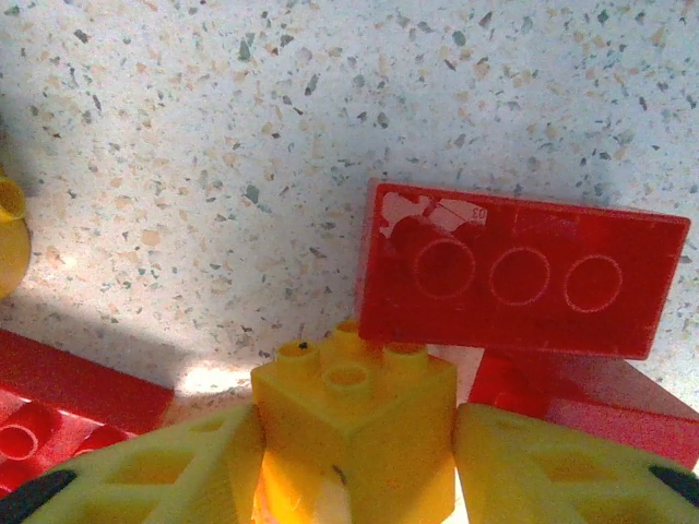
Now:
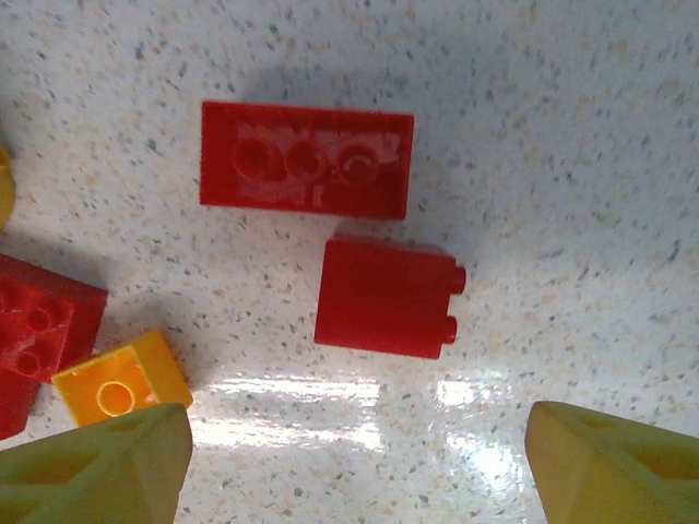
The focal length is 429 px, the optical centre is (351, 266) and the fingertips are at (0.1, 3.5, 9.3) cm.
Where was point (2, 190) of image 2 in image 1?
[13, 248]
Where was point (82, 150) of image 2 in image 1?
[141, 192]
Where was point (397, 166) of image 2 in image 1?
[651, 285]
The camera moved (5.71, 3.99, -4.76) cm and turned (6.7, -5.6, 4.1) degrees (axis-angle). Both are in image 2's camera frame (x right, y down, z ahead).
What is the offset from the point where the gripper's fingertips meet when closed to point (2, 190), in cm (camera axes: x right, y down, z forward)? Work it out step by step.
Same point in image 1: (13, 248)
Lens distortion: small
With the camera's turn undone = (13, 248) rotated by (-6.7, 5.6, -4.1) degrees = (76, 319)
Parallax in y = 319 - 190 = 129 px
Pixels from centre = 319 - 266 = 53 px
Depth = (focal length * move down - pixels from centre * move ahead) / parallax = (429 * 3.99 - 53 * (-4.76)) / 129 = (1711.71 - (-252.28)) / 129 = 1963.99 / 129 = 15.2 cm
Right of the camera = (x - centre x) * depth / focal length = (2 - 351) * 15.2 / 429 = -12.4 cm
Down from the camera = (y - centre y) * depth / focal length = (190 - 266) * 15.2 / 429 = -2.7 cm
From the fingertips = (right, down, depth) - fingertips = (-12.4, -2.7, 15.2) - (0.1, 3.5, 9.3) = (-12.5, -6.2, 5.9) cm
Would closing now pinch that exact spot? no
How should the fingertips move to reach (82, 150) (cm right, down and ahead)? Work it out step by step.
Same point in image 1: (141, 192)
Lens distortion: small
With the camera's turn undone = (141, 192) rotated by (-6.7, 5.6, -4.1) degrees = (190, 258)
Parallax in x = 190 - 82 = 108 px
Pixels from centre = 190 - 351 = -161 px
Depth = (focal length * move right - pixels from centre * move ahead) / parallax = (429 * 5.71 - (-161) * (-4.76)) / 108 = (2449.59 - 766.36) / 108 = 1683.23 / 108 = 15.6 cm
Right of the camera = (x - centre x) * depth / focal length = (82 - 351) * 15.6 / 429 = -9.8 cm
Down from the camera = (y - centre y) * depth / focal length = (150 - 266) * 15.6 / 429 = -4.2 cm
From the fingertips = (right, down, depth) - fingertips = (-9.8, -4.2, 15.6) - (0.1, 3.5, 9.3) = (-9.9, -7.7, 6.3) cm
Would closing now pinch that exact spot? no
